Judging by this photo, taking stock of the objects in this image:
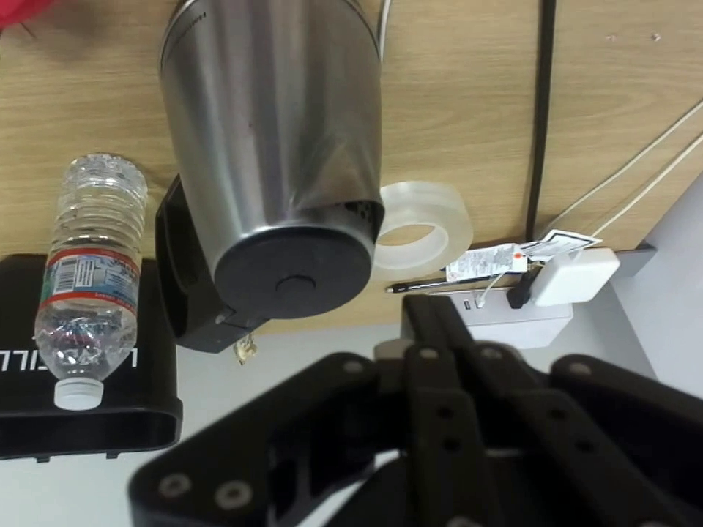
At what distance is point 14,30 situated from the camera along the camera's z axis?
334 millimetres

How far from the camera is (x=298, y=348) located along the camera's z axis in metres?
0.77

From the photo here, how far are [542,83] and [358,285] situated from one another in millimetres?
270

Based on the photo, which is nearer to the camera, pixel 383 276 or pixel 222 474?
pixel 222 474

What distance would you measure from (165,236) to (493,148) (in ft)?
0.99

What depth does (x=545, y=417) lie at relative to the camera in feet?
0.32

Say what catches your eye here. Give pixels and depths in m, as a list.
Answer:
- tapered brushed-steel kettle [273, 132]: 0.262 m

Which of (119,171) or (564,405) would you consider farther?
(119,171)

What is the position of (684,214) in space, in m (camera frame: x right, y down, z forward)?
(0.396, -0.058, 0.654)

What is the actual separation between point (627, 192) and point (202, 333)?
494mm

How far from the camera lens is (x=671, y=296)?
2.312 ft

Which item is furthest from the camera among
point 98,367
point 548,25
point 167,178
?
point 167,178

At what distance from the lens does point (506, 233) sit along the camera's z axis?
617 mm

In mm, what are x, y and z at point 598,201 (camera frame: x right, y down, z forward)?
(270, -68, 599)

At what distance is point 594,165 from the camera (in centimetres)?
54.3

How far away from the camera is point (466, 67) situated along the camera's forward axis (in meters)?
0.42

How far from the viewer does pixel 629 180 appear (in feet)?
1.88

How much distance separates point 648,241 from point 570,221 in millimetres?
167
